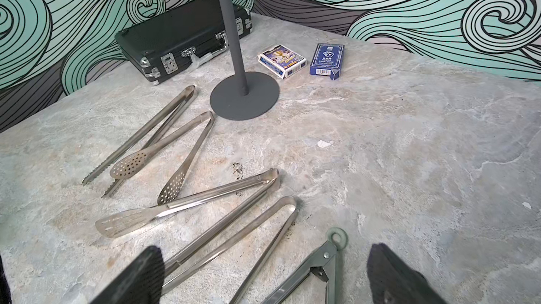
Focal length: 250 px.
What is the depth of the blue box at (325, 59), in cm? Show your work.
Actual size ≈ 6.2 cm
Endpoints: (313, 56), (341, 63)
Size in pixels = √((341 - 313)² + (63 - 56)²) = 29 px
Distance from the camera = focal length · actual size / size in pixels = 250 · 6.2 / 29 = 53.4 cm
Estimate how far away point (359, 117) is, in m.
0.44
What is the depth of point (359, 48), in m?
0.59
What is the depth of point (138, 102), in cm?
55.4
